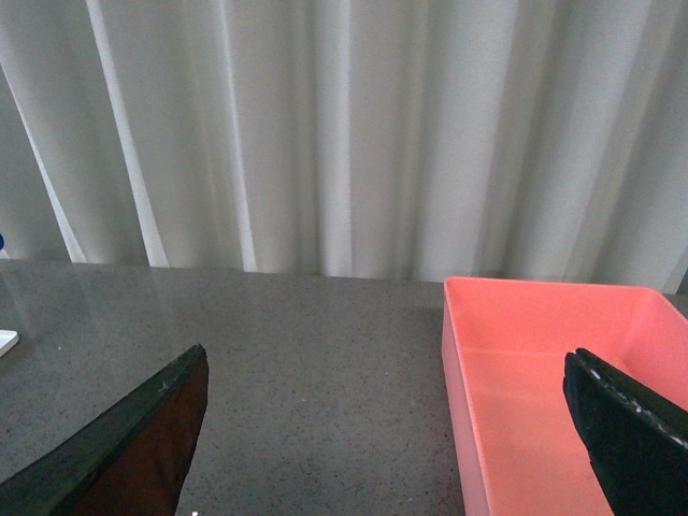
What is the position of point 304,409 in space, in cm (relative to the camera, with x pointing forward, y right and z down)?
(46.4, -4.3, 15.9)

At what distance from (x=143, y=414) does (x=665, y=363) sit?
0.542 m

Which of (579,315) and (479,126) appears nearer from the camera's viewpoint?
(579,315)

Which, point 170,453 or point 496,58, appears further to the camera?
point 496,58

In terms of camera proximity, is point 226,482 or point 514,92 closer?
point 226,482

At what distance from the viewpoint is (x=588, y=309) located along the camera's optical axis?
507 millimetres

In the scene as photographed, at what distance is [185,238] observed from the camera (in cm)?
71.7

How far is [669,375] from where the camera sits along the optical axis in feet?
1.465

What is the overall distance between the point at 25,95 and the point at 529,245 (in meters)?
0.772

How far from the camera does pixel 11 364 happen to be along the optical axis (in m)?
0.523

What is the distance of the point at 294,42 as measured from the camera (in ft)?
1.865

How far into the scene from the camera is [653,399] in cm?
7.9

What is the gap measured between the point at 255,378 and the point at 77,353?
0.784ft

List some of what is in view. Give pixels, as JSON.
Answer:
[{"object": "salmon-pink bin", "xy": [559, 356]}]

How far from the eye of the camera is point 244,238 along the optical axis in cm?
68.8

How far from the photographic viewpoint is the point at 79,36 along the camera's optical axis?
0.586m

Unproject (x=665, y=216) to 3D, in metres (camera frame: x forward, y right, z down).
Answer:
(0.608, 0.462, -0.067)

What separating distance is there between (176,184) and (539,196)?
55.6 cm
